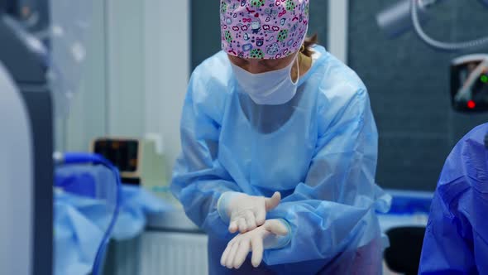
How far off is the screen display at column 119, row 152 from whoever took this picture?
Answer: about 3.40 meters
How far from the camera would you say the white face mask is?
Answer: about 1.84 meters
Quick check: how far is the latex glove at column 255, row 243 from the screen display at column 119, row 152?
Answer: about 1.83 meters
So which is further, the surgical mask ear loop or the latex glove at column 255, row 243?
Answer: the surgical mask ear loop
How far from the white face mask at column 269, row 84 is the surgical mask ear loop at column 298, row 70?
Answer: about 0.11 meters
